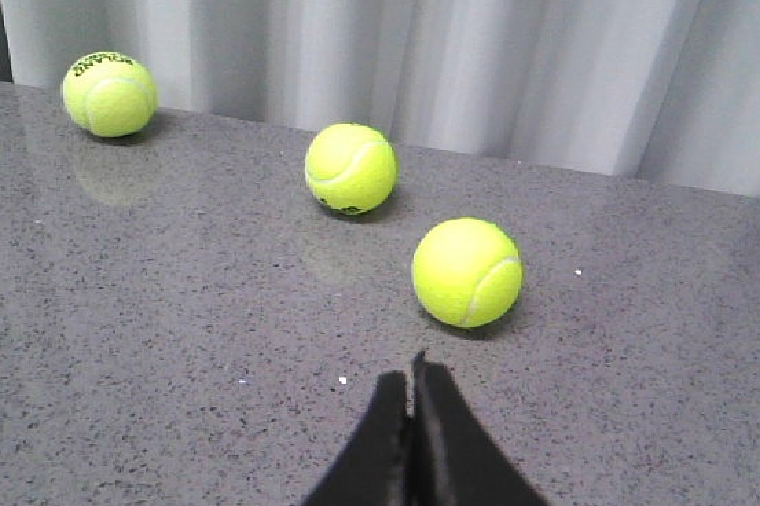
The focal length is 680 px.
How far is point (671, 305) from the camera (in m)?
0.472
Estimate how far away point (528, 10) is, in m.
0.576
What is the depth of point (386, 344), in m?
0.398
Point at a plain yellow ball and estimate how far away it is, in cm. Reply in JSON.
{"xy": [466, 261], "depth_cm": 38.7}
